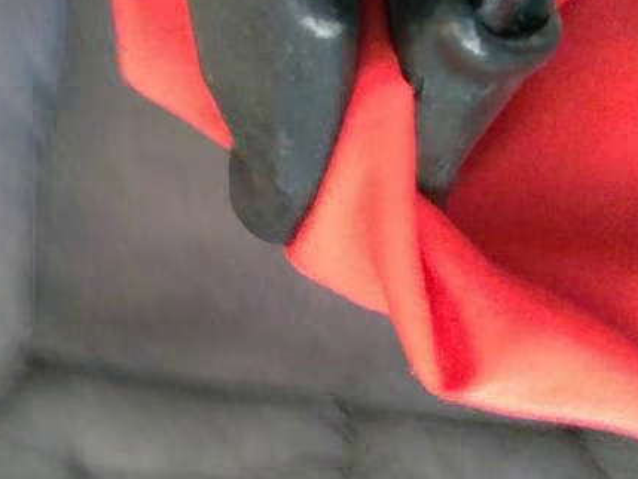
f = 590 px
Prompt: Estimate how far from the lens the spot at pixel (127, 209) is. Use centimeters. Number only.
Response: 49.4

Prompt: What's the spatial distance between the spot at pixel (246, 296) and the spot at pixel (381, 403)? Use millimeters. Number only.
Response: 391

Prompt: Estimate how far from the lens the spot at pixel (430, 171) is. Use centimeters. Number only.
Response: 6.3

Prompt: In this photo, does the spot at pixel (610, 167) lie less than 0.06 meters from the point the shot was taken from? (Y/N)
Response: N

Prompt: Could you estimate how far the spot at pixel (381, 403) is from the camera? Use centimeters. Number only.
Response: 89.7

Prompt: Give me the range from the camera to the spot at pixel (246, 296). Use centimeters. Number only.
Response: 60.2

